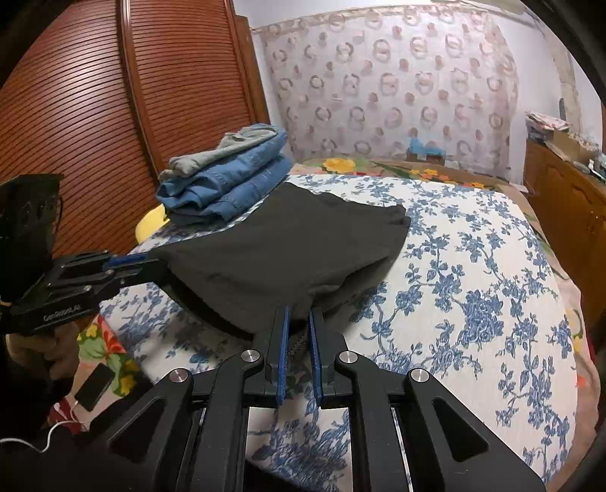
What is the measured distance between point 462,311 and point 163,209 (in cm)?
81.9

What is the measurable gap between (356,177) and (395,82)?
5.773ft

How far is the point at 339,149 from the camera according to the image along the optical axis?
2.088 meters

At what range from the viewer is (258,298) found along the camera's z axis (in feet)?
0.553

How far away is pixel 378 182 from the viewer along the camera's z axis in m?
0.413

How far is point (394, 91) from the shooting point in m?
1.504

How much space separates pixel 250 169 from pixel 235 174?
36 millimetres

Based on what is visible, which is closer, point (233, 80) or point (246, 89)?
point (233, 80)

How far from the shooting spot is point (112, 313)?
0.248 metres

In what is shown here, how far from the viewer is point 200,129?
3.104 ft

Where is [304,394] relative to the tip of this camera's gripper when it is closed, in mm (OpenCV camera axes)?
(4, 69, 19)

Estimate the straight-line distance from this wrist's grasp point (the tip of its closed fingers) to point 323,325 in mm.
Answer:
29

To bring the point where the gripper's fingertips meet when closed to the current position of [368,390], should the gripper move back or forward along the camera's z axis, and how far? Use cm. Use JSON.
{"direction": "back", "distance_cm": 6.9}

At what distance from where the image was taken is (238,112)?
113.0 centimetres

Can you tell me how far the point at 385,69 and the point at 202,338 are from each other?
217.8cm

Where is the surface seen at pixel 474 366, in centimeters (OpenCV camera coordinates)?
(13.9, 9.1, 12.6)

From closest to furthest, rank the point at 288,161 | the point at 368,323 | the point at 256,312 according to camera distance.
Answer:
the point at 256,312, the point at 368,323, the point at 288,161

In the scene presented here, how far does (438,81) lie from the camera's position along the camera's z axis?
125.6cm

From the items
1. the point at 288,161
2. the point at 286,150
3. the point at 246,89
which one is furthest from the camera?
the point at 286,150

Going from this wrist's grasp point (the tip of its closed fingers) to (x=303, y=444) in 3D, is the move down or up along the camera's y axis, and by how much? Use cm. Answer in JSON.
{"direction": "down", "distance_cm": 9.3}

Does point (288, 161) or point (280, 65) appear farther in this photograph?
point (280, 65)

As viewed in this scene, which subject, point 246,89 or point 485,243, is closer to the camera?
point 485,243

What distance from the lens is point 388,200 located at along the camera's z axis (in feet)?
1.157

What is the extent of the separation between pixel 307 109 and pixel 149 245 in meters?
2.104

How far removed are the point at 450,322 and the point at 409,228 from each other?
0.495 ft

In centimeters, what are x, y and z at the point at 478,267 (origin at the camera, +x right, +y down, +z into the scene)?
(20.4, 1.9, 20.2)

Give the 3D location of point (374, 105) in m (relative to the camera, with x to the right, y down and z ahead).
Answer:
(0.678, -1.277, 1.668)
